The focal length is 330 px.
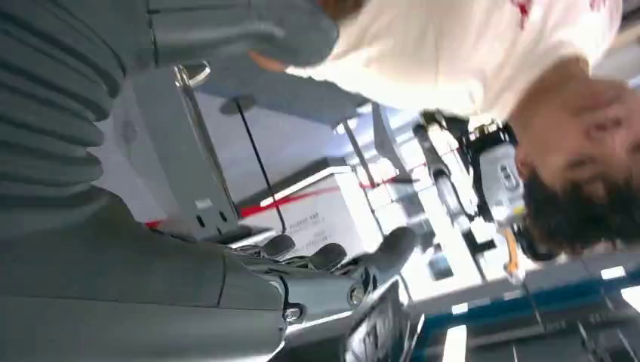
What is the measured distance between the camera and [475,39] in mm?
517

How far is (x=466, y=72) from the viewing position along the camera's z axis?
21.17 inches

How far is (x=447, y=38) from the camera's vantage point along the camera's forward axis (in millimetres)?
516

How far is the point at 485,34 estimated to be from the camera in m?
0.515

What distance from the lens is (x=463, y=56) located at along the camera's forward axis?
52.7cm
